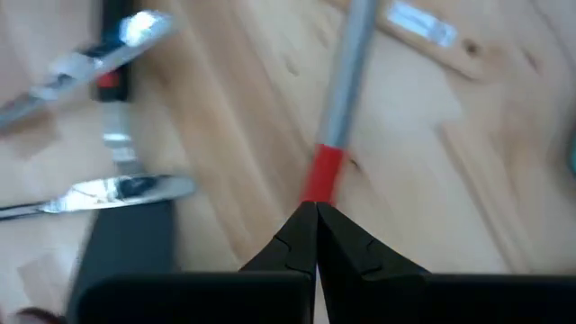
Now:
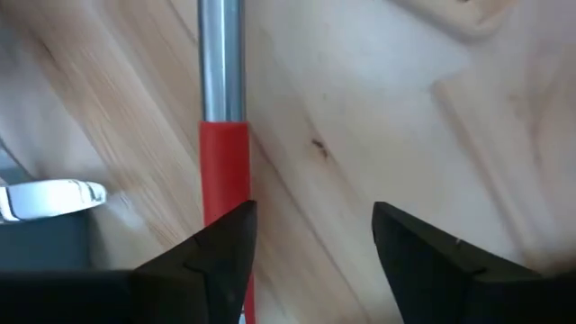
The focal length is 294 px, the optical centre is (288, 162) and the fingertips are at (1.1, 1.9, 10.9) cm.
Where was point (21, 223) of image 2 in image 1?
[124, 205]
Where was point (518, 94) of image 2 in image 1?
[496, 134]
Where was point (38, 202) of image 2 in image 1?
[139, 190]
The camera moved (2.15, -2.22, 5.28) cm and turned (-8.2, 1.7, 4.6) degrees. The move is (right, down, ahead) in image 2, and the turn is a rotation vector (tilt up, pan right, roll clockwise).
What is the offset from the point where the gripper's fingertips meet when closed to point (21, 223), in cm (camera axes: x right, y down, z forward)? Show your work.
In image 1: (124, 205)
Lens distortion: small
With the camera's turn undone = (124, 205) rotated by (8.2, -1.7, -4.6) degrees = (117, 176)
Parallax in x = 117 − 21 = 96 px
Pixels from centre = 117 − 288 = -171 px
Depth = (focal length × move right − pixels from centre × move ahead) ÷ parallax = (294 × 2.15 − (-171) × 5.28) ÷ 96 = (632.1 − (-902.88)) ÷ 96 = 1534.98 ÷ 96 = 16.0 cm
Right of the camera ≈ -14.7 cm
Down from the camera ≈ 3.3 cm
From the fingertips = (right, down, depth) − fingertips = (-14.7, 3.3, 16.0) − (1.1, 1.9, 10.9) = (-15.8, 1.4, 5.1) cm
Would the fingertips close on that exact spot? no
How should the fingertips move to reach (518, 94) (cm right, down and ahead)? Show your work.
In image 1: (496, 134)
Lens distortion: small
With the camera's turn undone = (496, 134) rotated by (8.2, -1.7, -4.6) degrees = (484, 75)
Parallax in x = 484 − 518 = -34 px
Pixels from centre = 484 − 288 = 196 px
Depth = (focal length × move right − pixels from centre × move ahead) ÷ parallax = (294 × 2.15 − 196 × 5.28) ÷ (-34) = (632.1 − 1034.88) ÷ (-34) = -402.78 ÷ (-34) = 11.8 cm
Right of the camera = (x − centre x) × depth ÷ focal length = (518 − 288) × 11.8 ÷ 294 = 9.2 cm
Down from the camera = (y − centre y) × depth ÷ focal length = (94 − 162) × 11.8 ÷ 294 = -2.7 cm
From the fingertips = (right, down, depth) − fingertips = (9.2, -2.7, 11.8) − (1.1, 1.9, 10.9) = (8.1, -4.6, 0.9) cm
Would the fingertips close on that exact spot? no
